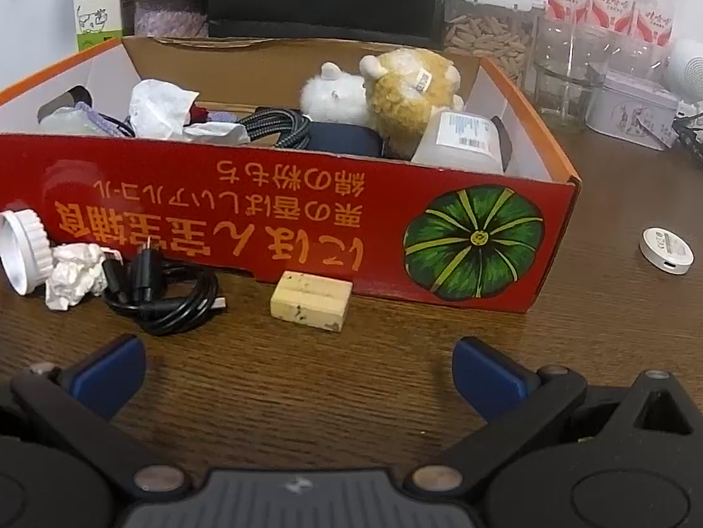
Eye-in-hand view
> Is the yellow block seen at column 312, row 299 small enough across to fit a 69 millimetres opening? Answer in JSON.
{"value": true}
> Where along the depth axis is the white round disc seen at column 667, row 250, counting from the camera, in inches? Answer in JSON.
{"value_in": 9.4}
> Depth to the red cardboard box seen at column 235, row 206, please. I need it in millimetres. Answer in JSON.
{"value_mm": 200}
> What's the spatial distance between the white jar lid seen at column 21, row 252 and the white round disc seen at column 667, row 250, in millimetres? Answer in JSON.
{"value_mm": 368}
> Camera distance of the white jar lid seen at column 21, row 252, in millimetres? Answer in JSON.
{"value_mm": 190}
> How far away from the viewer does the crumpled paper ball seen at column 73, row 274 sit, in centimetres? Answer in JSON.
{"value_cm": 20.2}
